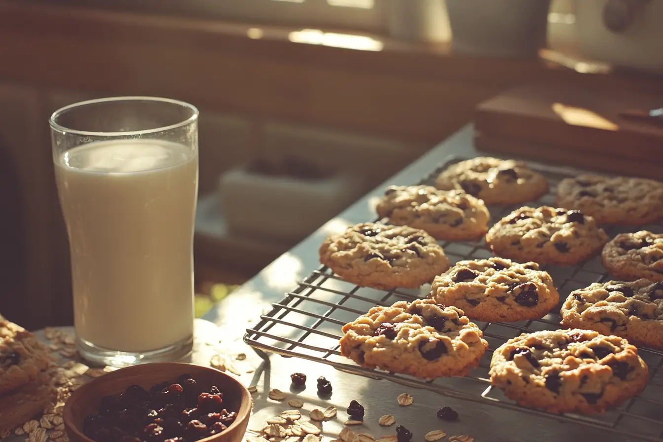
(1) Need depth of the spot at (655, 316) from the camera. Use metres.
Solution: 0.628 m
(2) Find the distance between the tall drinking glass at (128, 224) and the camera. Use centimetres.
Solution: 63.2 cm
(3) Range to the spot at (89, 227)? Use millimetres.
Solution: 633 mm
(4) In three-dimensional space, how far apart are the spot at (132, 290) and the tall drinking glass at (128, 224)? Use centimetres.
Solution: 3.7 cm
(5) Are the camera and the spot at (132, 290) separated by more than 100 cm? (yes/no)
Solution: no
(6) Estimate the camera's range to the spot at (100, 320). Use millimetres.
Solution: 646 mm
